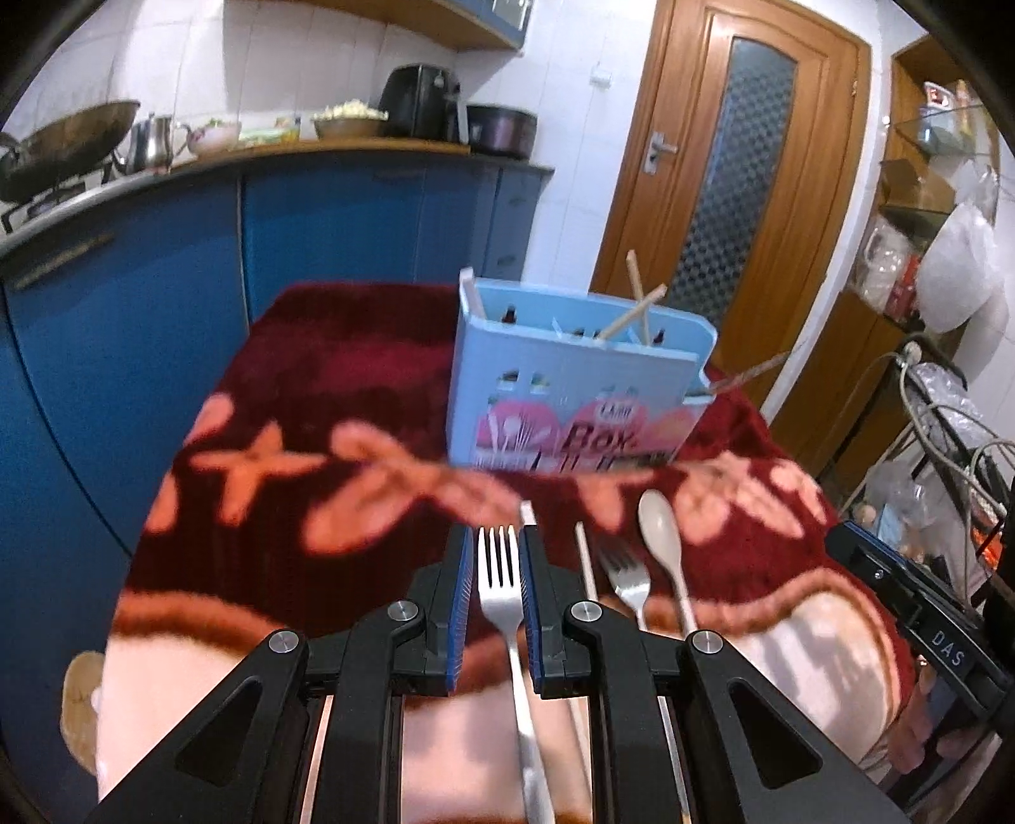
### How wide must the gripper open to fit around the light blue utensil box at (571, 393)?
124 mm

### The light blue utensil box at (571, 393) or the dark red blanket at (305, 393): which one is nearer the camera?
the light blue utensil box

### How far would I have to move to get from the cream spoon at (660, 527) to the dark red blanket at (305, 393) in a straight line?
283 mm

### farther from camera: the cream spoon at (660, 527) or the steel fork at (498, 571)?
the cream spoon

